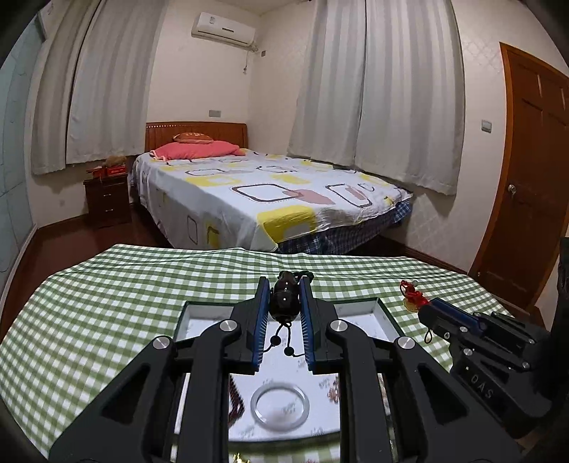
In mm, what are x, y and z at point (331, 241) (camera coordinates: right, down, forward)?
(182, 44, 832)

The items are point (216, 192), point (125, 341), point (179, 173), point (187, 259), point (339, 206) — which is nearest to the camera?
point (125, 341)

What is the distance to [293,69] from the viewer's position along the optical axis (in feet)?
6.604

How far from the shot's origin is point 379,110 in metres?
1.459

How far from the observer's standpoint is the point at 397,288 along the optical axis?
0.436 meters

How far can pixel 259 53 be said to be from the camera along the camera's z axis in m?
2.263

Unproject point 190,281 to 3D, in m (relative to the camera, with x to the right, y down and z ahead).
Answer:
(-0.189, 0.102, 0.401)

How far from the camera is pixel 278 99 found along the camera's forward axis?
227.1cm

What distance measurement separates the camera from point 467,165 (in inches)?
44.53

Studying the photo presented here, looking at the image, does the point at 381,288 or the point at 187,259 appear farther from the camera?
the point at 187,259

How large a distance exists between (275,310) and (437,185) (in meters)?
1.680

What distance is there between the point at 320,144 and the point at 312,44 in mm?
1108

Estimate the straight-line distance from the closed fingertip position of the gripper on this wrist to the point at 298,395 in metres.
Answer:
0.189

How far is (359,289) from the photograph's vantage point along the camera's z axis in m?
0.425

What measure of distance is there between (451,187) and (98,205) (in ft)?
9.497

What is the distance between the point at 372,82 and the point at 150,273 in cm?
195.6

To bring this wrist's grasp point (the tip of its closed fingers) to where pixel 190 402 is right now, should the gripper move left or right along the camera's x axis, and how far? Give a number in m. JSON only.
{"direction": "left", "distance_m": 0.025}

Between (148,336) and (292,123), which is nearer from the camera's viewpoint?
(148,336)

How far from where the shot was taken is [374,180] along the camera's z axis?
5.021ft

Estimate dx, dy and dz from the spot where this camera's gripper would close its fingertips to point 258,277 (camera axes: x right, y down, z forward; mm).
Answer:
(-53, 61, 300)

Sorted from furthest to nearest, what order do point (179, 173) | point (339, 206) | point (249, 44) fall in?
point (249, 44), point (179, 173), point (339, 206)

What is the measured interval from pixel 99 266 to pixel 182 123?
2.247m

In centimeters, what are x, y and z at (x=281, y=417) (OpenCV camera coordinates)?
(-0.3, 21.6, 18.5)

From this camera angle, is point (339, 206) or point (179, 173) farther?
point (179, 173)

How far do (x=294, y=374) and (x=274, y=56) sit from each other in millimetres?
3027

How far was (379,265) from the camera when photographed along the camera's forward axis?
57.1 cm

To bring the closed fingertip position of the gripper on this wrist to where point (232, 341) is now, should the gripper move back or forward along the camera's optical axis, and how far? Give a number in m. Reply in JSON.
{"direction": "back", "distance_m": 0.059}
